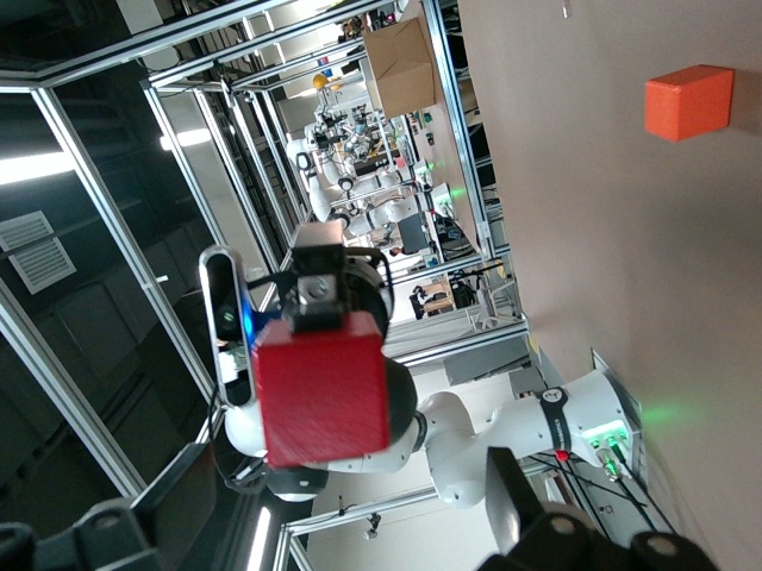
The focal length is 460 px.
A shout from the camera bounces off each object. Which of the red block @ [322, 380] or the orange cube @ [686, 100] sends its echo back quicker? The red block
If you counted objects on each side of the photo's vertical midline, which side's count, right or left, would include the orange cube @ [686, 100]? Right
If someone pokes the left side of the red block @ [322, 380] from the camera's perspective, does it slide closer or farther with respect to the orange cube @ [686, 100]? Closer
